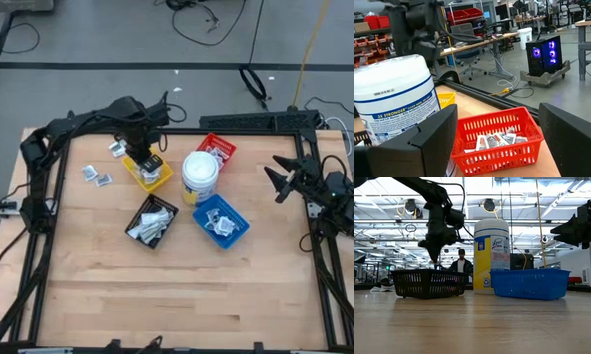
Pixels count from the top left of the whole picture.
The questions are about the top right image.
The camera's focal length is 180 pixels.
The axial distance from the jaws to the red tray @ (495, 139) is 178 millimetres.
